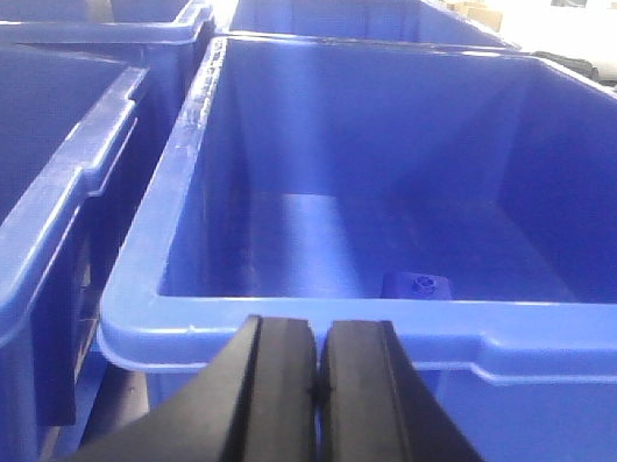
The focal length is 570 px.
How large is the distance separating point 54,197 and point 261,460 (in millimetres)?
198

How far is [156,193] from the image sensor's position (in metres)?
0.247

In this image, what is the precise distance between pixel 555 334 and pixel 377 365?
4.23 inches

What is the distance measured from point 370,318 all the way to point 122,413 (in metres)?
0.219

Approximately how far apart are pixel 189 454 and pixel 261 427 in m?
0.020

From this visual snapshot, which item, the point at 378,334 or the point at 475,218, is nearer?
the point at 378,334

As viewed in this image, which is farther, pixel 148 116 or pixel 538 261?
pixel 538 261

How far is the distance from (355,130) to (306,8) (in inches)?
20.11

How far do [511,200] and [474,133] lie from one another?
85 mm

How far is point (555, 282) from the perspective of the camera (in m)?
0.526

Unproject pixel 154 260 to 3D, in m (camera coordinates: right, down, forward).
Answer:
(-0.054, 0.010, 0.202)

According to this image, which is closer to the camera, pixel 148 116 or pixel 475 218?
pixel 148 116

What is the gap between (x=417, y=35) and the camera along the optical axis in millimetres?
1058

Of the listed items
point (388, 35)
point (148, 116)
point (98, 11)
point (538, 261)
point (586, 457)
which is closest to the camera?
point (586, 457)

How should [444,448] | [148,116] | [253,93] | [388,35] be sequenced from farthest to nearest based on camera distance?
[388,35] > [253,93] > [148,116] > [444,448]

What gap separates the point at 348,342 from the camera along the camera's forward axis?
10.8 cm

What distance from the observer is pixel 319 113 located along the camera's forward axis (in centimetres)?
61.9

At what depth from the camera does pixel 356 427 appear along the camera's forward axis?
0.082m

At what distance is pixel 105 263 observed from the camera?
1.312 ft

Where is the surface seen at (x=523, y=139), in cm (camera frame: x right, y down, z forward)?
(22.9, -9.8, 61.9)

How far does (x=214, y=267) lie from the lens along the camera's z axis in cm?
40.6

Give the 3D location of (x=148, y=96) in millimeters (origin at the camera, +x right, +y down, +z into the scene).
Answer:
(-136, -115, 488)

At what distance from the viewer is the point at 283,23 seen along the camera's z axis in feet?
3.429
